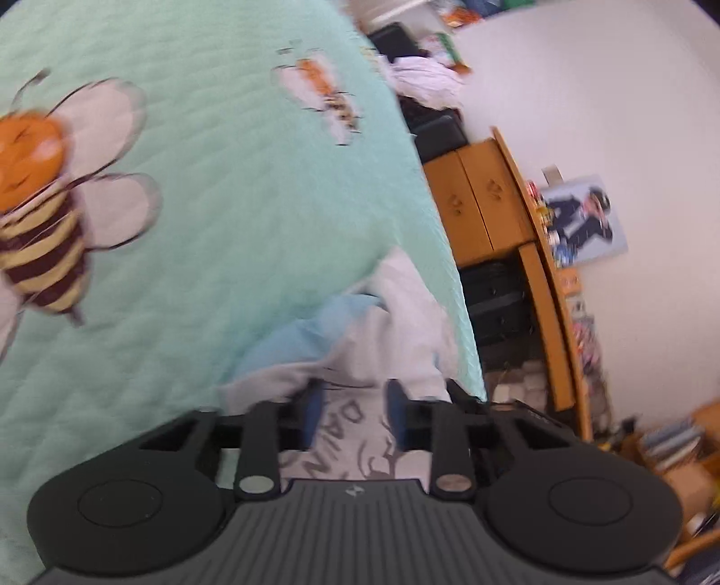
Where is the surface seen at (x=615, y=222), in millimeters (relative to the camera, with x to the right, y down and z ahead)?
(1253, -401, 1208)

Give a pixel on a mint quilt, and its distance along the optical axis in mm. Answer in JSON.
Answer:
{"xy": [224, 215], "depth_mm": 145}

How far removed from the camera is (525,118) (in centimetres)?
141.7

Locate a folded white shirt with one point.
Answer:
(397,324)

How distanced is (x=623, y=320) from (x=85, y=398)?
1753mm

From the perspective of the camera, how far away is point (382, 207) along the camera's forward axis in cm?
32.5

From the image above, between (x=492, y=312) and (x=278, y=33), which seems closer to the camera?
(x=278, y=33)

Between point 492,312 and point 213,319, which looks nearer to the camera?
point 213,319

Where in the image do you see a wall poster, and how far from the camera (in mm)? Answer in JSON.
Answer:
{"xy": [581, 221], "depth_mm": 1285}

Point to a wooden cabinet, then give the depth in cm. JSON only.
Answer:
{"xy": [478, 202], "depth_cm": 107.8}

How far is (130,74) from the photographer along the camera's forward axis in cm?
10.5

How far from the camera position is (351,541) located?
0.048 meters

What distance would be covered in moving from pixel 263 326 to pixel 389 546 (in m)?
0.117

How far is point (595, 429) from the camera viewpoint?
109.3 centimetres

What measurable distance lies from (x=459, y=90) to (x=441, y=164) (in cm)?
73.0

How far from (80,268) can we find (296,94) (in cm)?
23.7

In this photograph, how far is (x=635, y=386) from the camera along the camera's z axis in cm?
114.5

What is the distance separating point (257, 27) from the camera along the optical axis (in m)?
0.220

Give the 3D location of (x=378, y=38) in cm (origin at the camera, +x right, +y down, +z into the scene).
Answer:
(10.5, -117.7, 112.7)

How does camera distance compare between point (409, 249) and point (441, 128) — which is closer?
point (409, 249)

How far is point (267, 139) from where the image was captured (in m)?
0.191
